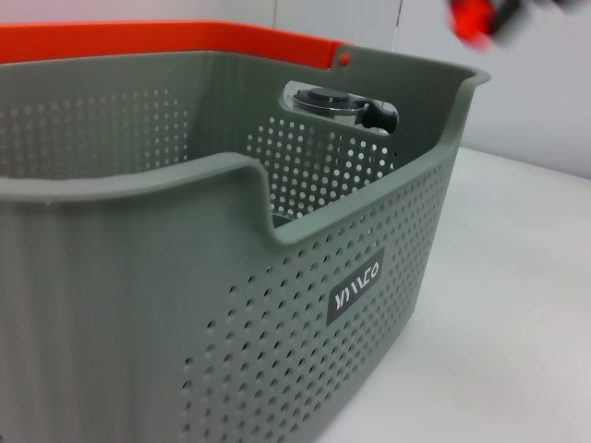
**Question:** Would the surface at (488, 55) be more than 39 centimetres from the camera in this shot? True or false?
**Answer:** true

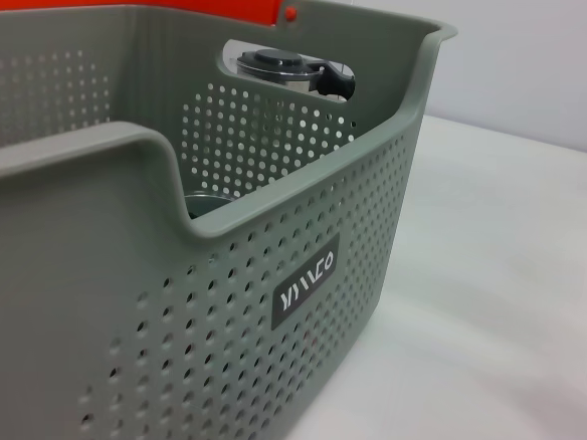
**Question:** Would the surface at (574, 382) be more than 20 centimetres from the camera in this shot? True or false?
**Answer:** true

